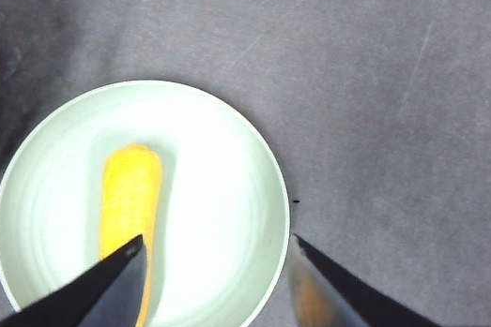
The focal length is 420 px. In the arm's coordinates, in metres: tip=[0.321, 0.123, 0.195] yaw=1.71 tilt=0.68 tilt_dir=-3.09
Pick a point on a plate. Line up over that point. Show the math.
Plate: pixel (231, 173)
Where the gripper would land: (197, 275)
Gap right in the image ~ 0.024 m
Gap up in the image ~ 0.075 m
Image right, in the arm's axes = (cos(yaw), sin(yaw)) = (cos(1.71), sin(1.71)) = (-0.139, 0.990)
Image up, in the arm's axes = (-sin(yaw), cos(yaw)) = (-0.990, -0.139)
Move = gap right * image right + gap up * image up = 0.024 * (-0.139, 0.990) + 0.075 * (-0.990, -0.139) = (-0.078, 0.013) m
New position = tip + move = (0.321, 0.123) + (-0.078, 0.013) = (0.243, 0.136) m
Length of the move = sqrt((-0.078)**2 + 0.013**2) = 0.079 m
Lined up to begin with (within 0.02 m)? 0.079 >= 0.02, so no
